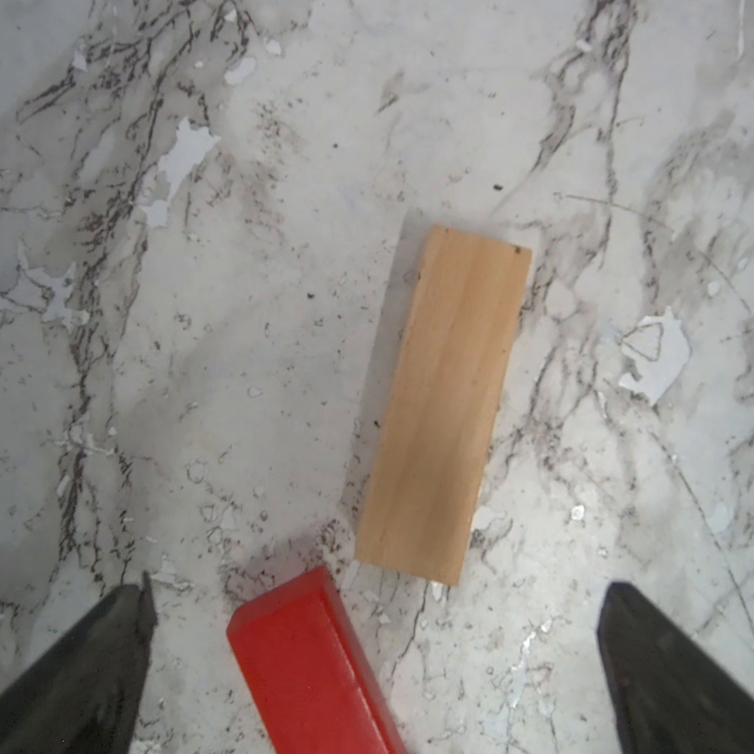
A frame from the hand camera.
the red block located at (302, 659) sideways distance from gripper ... left by 17 mm
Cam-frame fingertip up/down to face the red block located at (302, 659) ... down
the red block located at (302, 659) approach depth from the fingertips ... 25 mm
